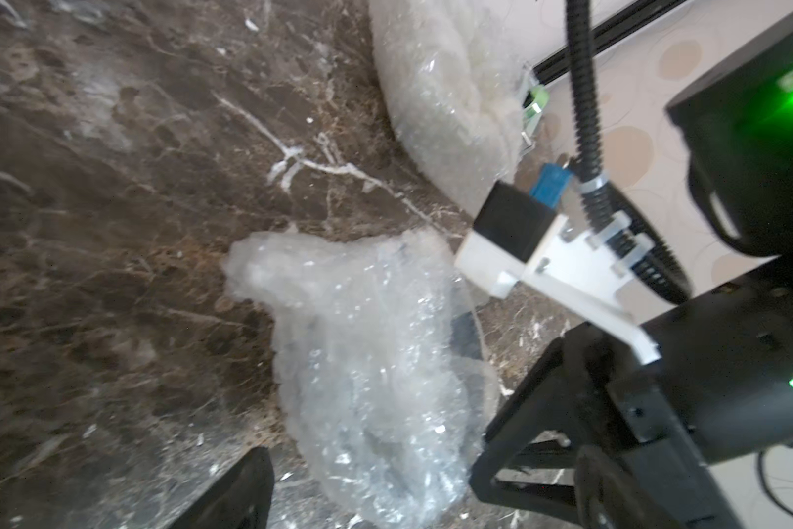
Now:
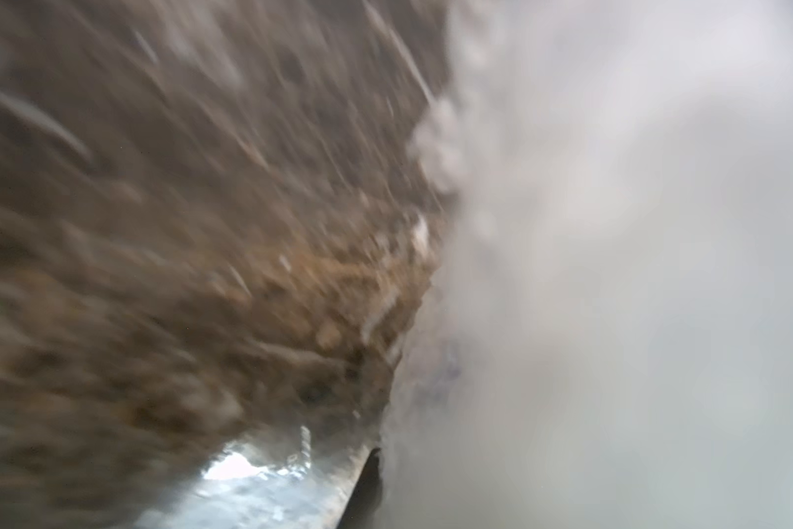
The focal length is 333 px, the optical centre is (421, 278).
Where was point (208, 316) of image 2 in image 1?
[124, 289]
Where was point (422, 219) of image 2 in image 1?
[291, 223]
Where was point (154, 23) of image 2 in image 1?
[73, 122]
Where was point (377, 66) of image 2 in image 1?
[233, 130]
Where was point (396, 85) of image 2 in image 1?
[251, 140]
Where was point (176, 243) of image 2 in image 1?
[97, 243]
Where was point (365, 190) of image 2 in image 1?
[238, 206]
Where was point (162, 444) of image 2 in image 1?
[96, 376]
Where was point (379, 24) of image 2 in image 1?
[230, 107]
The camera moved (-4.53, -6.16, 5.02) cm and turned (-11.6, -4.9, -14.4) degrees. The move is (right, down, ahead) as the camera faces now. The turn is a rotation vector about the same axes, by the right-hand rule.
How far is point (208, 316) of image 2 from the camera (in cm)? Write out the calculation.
Same point in image 1: (124, 289)
Lens distortion: small
Without the rotation = (124, 289) rotated by (11.6, 4.9, 14.4) degrees = (177, 154)
Parallax in y = 154 - 316 = -162 px
Pixels from centre = 154 - 278 = -124 px
Depth = (focal length · move down - pixels from centre · move ahead) / parallax = (333 · (-6.16) - (-124) · 5.02) / (-162) = (-2051.28 - (-622.48)) / (-162) = -1428.8 / (-162) = 8.8 cm
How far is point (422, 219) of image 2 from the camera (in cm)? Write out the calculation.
Same point in image 1: (291, 223)
Lens distortion: small
Without the rotation = (291, 223) rotated by (11.6, 4.9, 14.4) degrees = (342, 125)
Parallax in y = 125 - 219 = -94 px
Pixels from centre = 125 - 278 = -153 px
Depth = (focal length · move down - pixels from centre · move ahead) / parallax = (333 · (-6.16) - (-153) · 5.02) / (-94) = (-2051.28 - (-768.06)) / (-94) = -1283.22 / (-94) = 13.7 cm
